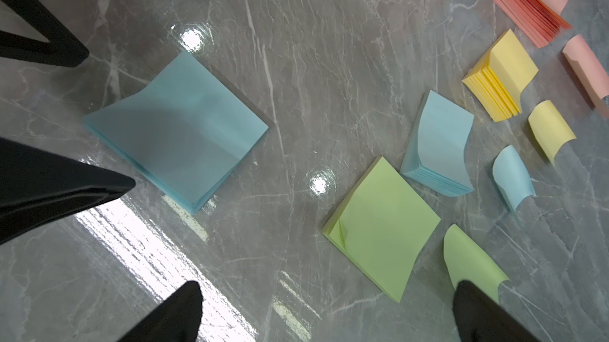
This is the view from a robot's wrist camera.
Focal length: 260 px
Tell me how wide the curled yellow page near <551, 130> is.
about 3.9 cm

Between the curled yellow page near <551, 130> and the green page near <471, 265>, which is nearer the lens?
the green page

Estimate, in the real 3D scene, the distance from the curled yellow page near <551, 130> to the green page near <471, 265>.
about 16.3 cm

